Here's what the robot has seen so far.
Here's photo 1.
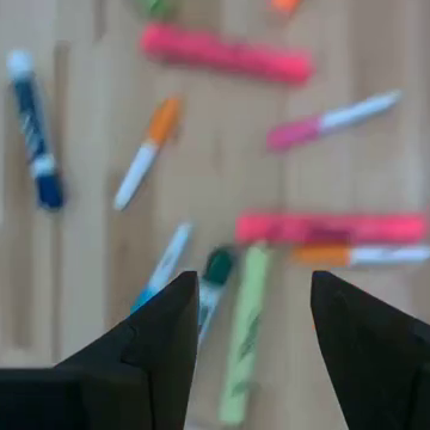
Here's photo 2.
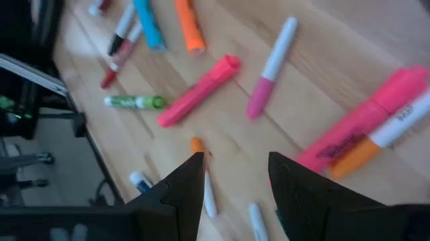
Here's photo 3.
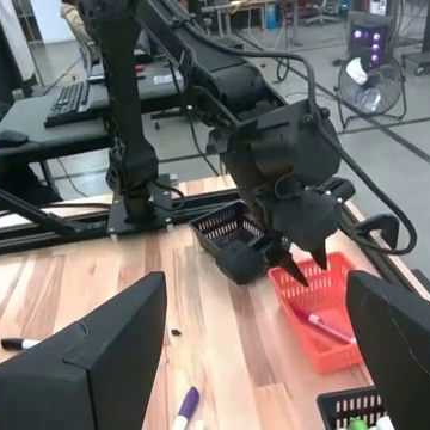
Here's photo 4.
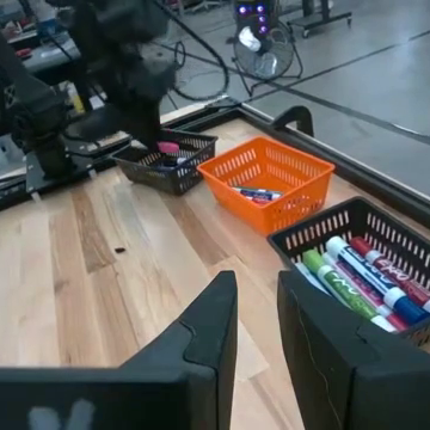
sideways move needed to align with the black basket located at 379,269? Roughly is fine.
It comes to 14 cm to the right.
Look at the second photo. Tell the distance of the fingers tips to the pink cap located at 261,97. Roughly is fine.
About 9 cm straight-line.
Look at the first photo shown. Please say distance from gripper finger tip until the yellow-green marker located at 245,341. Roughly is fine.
Approximately 16 cm.
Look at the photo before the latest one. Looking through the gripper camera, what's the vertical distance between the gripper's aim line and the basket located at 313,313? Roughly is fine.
About 25 cm down.
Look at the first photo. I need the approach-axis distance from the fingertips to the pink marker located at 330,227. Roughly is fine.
About 14 cm.
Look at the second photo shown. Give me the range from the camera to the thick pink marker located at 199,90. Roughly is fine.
Looks like 22 cm.
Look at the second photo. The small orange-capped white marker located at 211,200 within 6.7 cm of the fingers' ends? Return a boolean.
False
